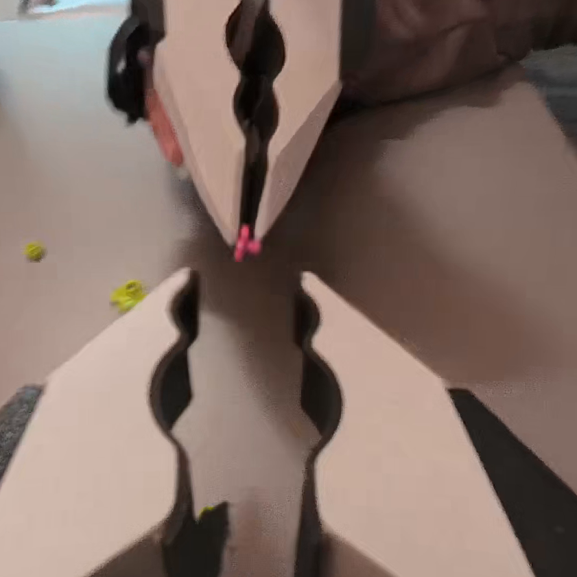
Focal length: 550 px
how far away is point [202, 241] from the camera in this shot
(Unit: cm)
It's about 24.7 centimeters away.
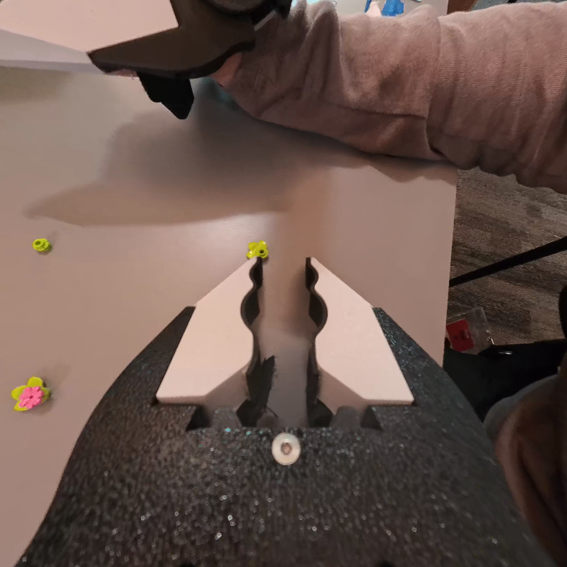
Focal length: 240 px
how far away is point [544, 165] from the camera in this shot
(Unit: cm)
It's about 18.4 centimeters away.
